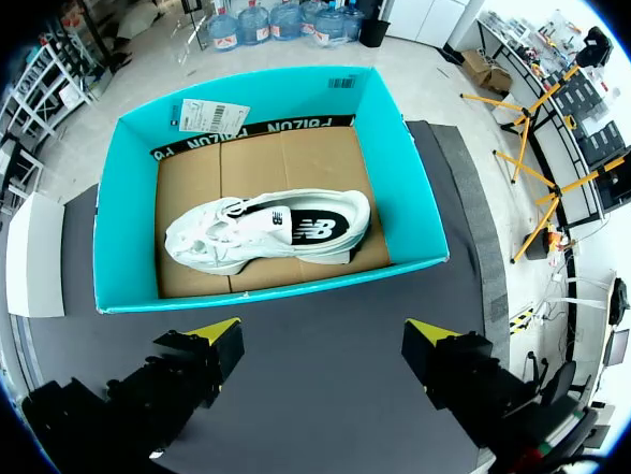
Query: I'd like to know the distance between point (x=493, y=324) and the paper tag seen at (x=209, y=115). (Unit: mm) Answer in JSON.
Result: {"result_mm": 659}
Query: What's the range from the camera to point (x=320, y=403), in mm? Answer in JSON.
Result: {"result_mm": 295}
Query: Who is nearer to the camera, point (x=493, y=324) or the paper tag seen at (x=209, y=115)? Answer in JSON.
Result: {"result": "paper tag seen at (x=209, y=115)"}
Query: I want to know how far point (x=502, y=264) is from the camera. (Unit: mm) Answer in JSON.
Result: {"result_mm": 369}
Query: Find the distance between point (x=422, y=266) and the camera. (Unit: mm) Answer in JSON.
Result: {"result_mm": 195}
Query: How far away does point (x=216, y=94) sit from the point where this was shot, in mm? Answer in JSON.
Result: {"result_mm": 253}
Query: Please verify whether the lens is less than 180 mm from point (x=425, y=330). Answer in JSON.
Result: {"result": true}
